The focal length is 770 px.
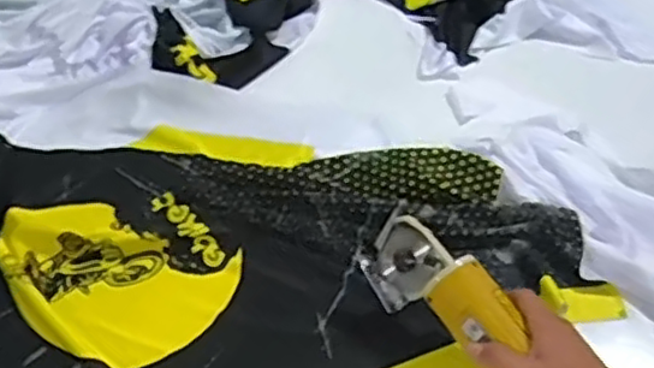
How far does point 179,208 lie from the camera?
88.9cm

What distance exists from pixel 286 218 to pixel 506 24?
47.0cm

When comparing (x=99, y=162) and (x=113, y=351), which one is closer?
(x=113, y=351)

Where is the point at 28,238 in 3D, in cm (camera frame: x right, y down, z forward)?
(-33.6, 6.2, 87.8)

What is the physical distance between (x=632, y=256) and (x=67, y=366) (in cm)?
59.9

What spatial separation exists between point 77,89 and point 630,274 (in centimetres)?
73.5

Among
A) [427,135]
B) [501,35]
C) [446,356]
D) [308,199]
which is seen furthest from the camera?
[501,35]

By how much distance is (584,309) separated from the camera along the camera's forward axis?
0.792m

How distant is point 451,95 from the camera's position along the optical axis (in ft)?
3.397

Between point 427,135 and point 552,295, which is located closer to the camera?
point 552,295

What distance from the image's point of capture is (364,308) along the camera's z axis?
795 mm

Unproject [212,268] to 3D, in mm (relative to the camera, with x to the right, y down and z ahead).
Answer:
(-125, 92, 841)

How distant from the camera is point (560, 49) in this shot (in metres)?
1.104

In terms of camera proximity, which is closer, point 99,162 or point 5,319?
point 5,319

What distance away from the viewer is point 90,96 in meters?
1.044

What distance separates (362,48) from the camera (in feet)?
3.685

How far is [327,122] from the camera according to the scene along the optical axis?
3.405 feet

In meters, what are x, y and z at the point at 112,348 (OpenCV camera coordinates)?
(-0.212, 0.163, 0.763)

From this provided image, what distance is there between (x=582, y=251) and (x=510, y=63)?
37.3 centimetres

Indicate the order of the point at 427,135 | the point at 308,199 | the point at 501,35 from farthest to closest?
the point at 501,35
the point at 427,135
the point at 308,199

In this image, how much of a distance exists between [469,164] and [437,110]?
14.9cm

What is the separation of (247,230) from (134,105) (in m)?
0.268

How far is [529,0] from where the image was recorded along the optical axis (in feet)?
3.760
